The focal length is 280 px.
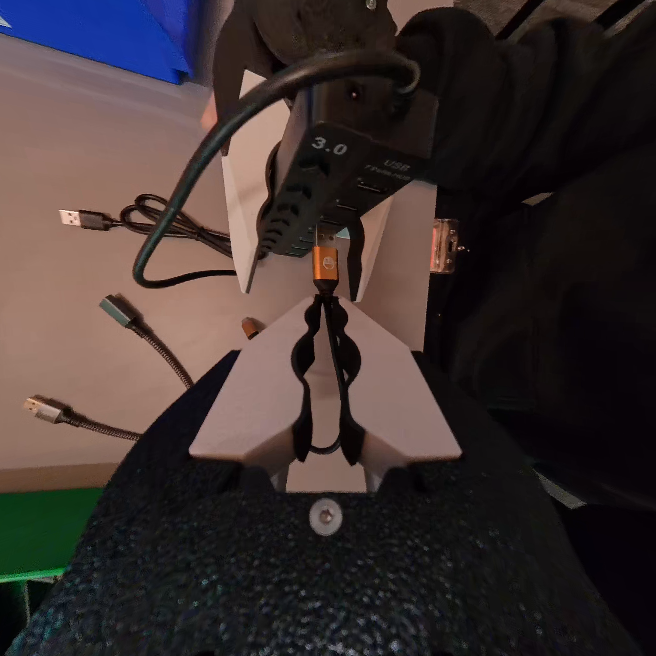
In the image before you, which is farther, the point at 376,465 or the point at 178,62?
the point at 178,62

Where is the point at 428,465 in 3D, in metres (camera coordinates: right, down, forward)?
(0.023, 0.031, 0.063)

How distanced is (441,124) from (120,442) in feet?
1.419

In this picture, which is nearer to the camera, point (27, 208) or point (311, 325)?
point (311, 325)

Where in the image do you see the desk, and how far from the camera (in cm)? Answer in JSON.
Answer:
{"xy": [89, 160], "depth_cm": 24.1}

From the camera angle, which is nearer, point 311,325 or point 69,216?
point 311,325

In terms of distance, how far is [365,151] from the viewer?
90mm

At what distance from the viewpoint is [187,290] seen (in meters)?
0.273

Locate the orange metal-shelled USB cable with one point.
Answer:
(325, 262)

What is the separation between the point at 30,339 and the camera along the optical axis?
9.91 inches

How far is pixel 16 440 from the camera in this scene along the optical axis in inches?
10.28

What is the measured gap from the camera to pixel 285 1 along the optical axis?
0.408 ft

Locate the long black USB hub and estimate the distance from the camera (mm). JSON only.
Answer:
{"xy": [340, 177], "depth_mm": 105}

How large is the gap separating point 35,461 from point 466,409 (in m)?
0.390

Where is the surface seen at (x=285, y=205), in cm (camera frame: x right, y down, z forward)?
(-2.1, -6.1, 13.8)

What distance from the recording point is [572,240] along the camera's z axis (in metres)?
0.267

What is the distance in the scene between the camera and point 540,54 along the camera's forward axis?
0.245 meters

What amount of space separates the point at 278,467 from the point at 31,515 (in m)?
0.324

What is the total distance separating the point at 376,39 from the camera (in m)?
0.140

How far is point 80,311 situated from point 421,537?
1.077 ft
